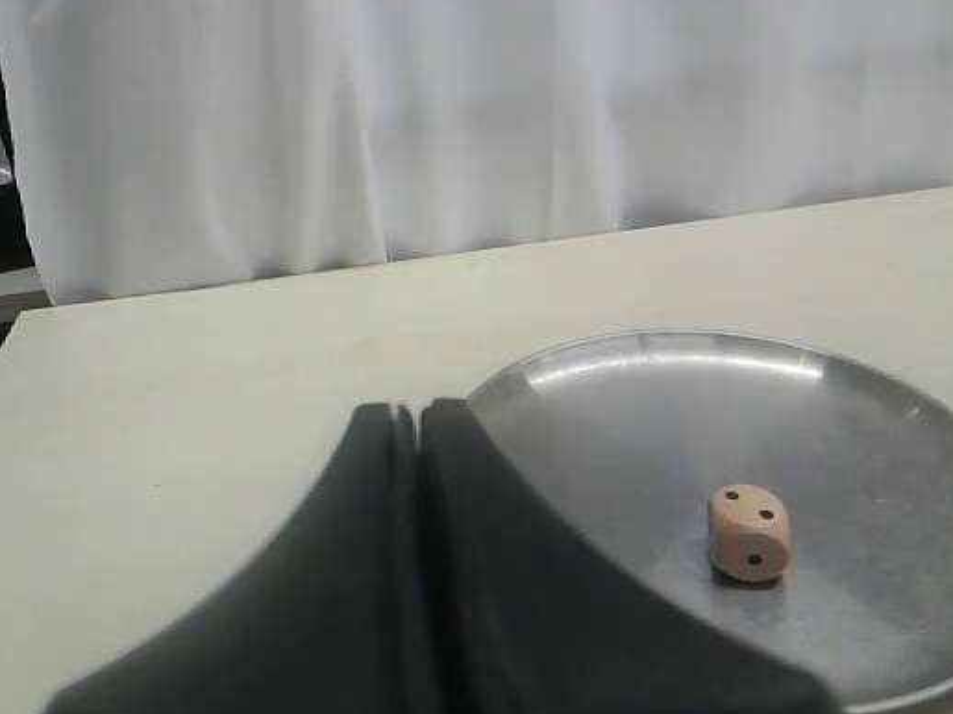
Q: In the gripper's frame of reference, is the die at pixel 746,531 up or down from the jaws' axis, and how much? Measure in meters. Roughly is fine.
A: The gripper's vertical error to the die at pixel 746,531, expressed in its own frame, is 0.16 m down.
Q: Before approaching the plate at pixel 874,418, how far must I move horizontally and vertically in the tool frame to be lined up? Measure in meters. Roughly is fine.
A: It's 0.23 m to the right and 0.16 m down in the gripper's frame.
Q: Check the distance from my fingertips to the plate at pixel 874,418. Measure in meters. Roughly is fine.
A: Estimated at 0.42 m.
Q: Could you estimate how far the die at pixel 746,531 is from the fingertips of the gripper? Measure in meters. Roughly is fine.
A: roughly 0.30 m
